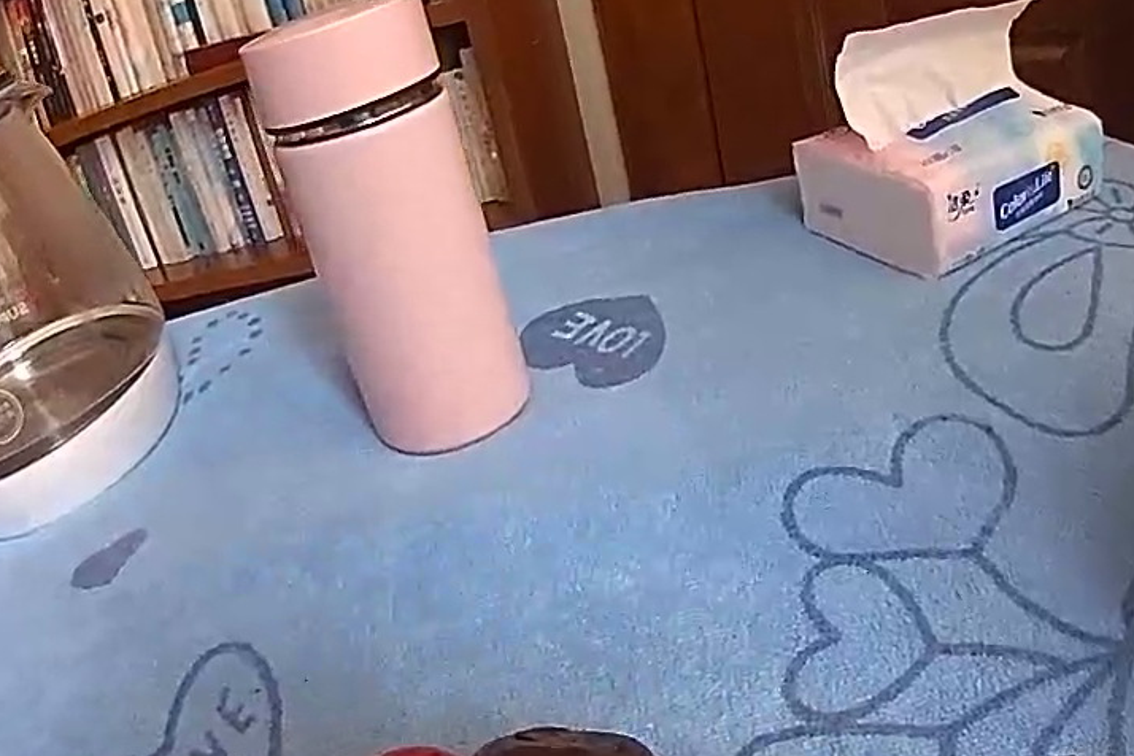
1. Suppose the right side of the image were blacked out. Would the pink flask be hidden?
No.
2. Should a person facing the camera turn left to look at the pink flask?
No.
